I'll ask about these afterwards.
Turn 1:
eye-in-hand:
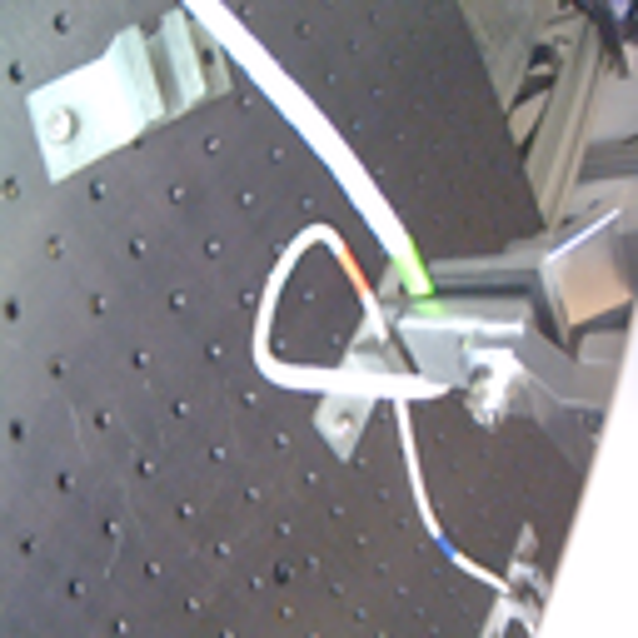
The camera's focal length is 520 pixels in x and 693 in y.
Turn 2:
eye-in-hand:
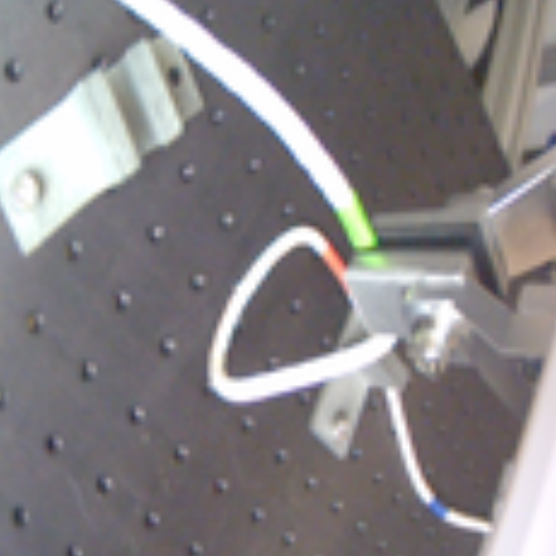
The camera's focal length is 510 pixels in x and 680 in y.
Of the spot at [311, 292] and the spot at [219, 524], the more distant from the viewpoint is the spot at [311, 292].
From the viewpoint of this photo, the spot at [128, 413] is eight inches away.
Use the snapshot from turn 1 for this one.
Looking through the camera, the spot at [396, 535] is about twelve inches away.
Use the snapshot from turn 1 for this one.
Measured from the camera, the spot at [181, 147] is nine inches away.
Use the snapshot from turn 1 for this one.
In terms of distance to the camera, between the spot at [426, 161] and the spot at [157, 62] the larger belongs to the spot at [426, 161].
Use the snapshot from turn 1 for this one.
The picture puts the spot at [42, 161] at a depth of seven inches.
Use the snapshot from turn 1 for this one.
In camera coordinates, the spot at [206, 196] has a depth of nine inches.
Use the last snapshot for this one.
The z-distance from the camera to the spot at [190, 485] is eight inches.
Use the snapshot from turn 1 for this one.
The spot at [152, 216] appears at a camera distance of eight inches.
